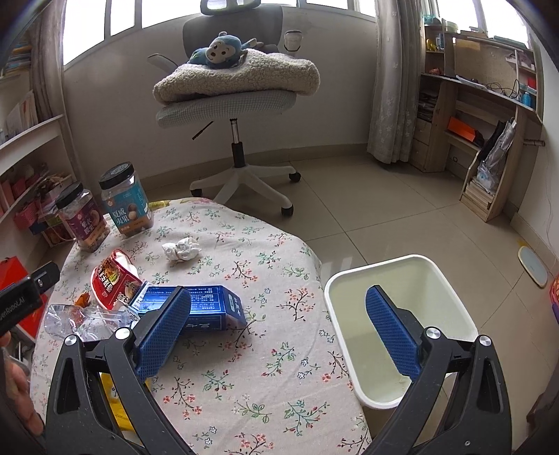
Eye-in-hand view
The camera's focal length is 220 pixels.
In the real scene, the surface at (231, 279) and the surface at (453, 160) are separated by 180.1 centimetres, point to point.
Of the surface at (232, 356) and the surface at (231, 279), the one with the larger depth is the surface at (231, 279).
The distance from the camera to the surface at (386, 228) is 81.3 centimetres.
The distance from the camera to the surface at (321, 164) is 130.4 centimetres.
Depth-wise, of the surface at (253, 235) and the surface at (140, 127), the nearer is the surface at (253, 235).
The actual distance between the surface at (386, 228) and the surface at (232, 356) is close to 78.3 centimetres.
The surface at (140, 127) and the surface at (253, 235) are 113.1 centimetres apart.
